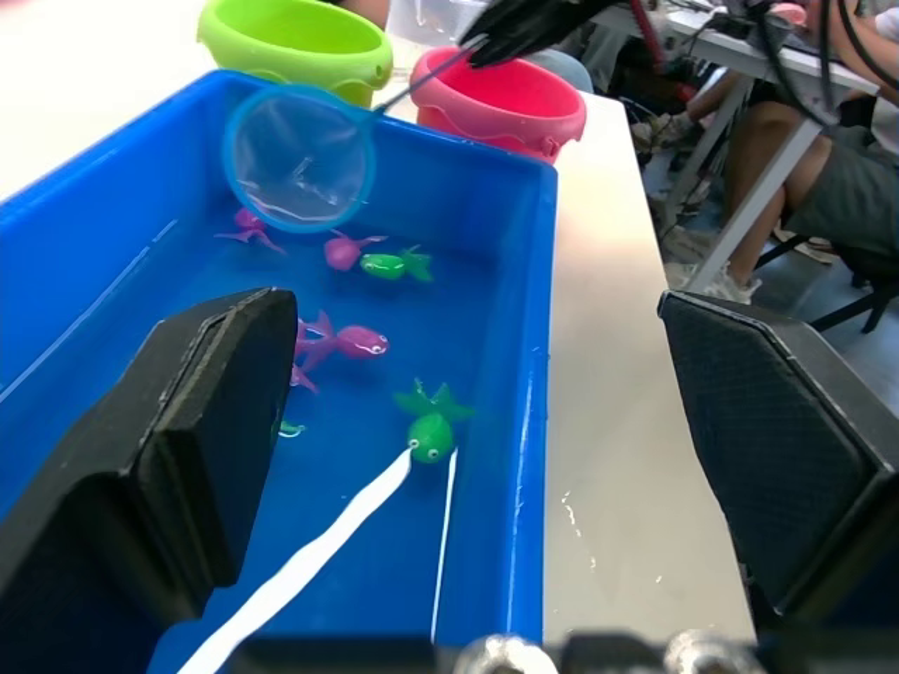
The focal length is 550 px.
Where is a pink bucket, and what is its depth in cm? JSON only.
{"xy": [464, 101], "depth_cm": 29.2}
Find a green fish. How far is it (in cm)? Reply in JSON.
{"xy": [429, 438], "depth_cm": 21.1}
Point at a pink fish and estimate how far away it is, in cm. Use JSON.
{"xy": [342, 252], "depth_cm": 28.4}
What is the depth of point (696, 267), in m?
1.515
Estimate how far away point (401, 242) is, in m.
0.308
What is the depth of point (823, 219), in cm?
122.9
